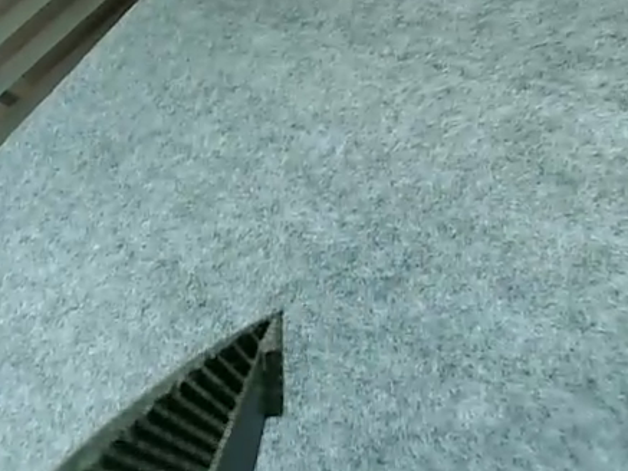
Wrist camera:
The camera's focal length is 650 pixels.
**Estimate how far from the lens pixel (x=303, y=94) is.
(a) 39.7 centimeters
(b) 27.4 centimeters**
b

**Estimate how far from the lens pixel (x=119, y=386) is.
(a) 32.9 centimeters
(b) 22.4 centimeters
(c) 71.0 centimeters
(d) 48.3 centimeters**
b

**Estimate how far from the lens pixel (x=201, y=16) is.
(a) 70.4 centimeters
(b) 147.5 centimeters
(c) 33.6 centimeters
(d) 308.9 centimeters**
c

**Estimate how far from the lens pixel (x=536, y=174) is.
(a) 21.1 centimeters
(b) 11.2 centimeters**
a

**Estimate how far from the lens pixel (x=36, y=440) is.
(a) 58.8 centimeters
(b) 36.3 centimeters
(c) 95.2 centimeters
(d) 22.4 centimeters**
d

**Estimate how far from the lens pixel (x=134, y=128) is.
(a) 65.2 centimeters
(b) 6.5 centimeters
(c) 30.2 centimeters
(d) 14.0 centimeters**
c

